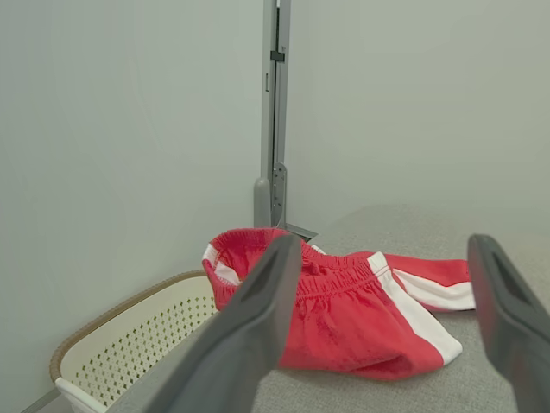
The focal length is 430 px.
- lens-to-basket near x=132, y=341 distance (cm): 74.3
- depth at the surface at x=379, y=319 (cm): 29.0
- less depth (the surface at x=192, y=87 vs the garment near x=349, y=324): garment near x=349, y=324
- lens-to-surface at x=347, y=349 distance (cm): 27.7
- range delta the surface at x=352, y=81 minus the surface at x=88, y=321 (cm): 19.6
